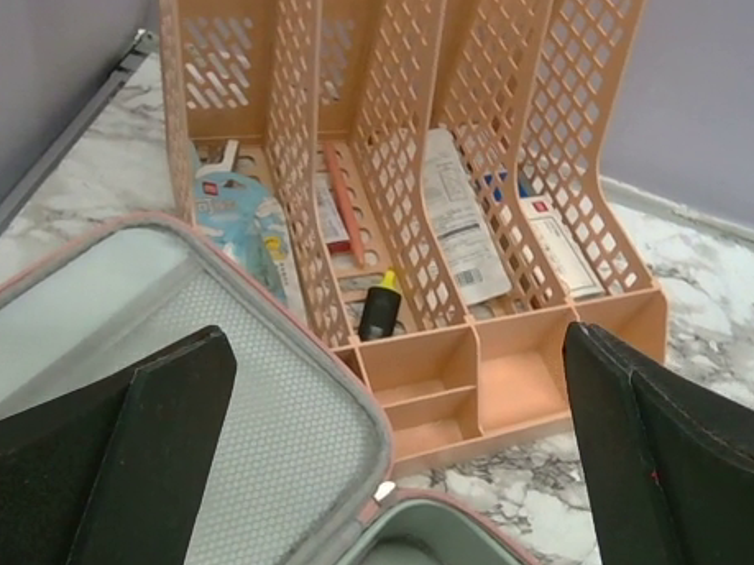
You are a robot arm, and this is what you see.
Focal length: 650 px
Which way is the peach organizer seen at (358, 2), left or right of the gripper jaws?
left
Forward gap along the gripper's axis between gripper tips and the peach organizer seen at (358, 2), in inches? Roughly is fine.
15 inches
